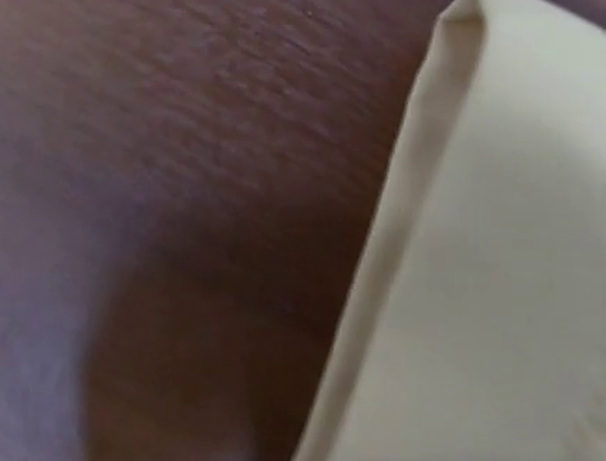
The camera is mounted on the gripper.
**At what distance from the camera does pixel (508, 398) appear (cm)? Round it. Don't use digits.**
eleven centimetres

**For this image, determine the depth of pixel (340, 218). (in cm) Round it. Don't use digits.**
eleven centimetres

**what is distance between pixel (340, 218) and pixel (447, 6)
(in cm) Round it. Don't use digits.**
five centimetres

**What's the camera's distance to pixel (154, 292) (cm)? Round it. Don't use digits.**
eleven centimetres

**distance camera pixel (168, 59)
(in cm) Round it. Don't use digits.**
eleven centimetres

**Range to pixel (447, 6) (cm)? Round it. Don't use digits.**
eleven centimetres

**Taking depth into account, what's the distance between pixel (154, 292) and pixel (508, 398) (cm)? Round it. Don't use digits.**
seven centimetres

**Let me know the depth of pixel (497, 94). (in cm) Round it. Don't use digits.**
eleven centimetres

